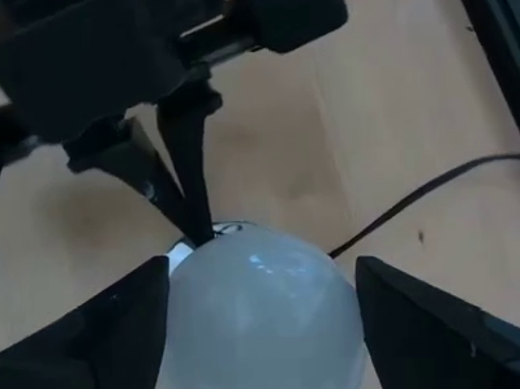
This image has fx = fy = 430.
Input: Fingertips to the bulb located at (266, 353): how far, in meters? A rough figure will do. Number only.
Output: 0.02
